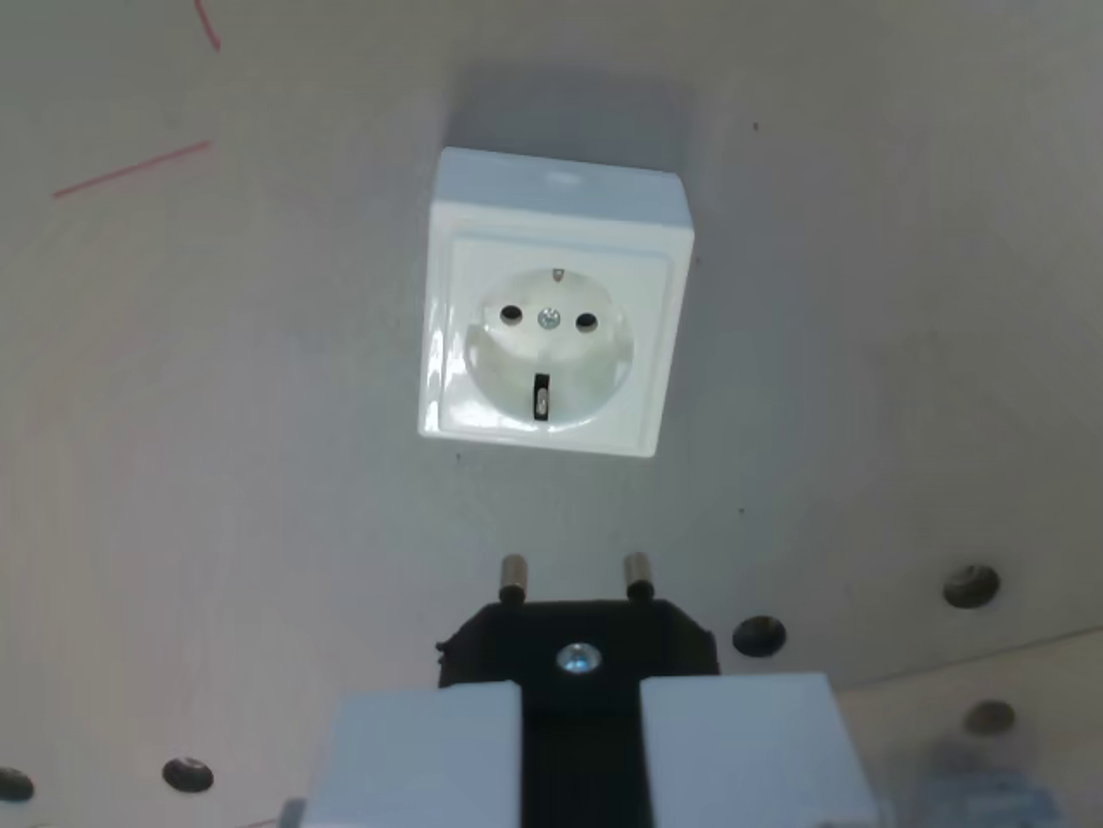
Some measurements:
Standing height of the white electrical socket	5.3 cm
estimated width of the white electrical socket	5.9 cm
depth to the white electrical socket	25.4 cm
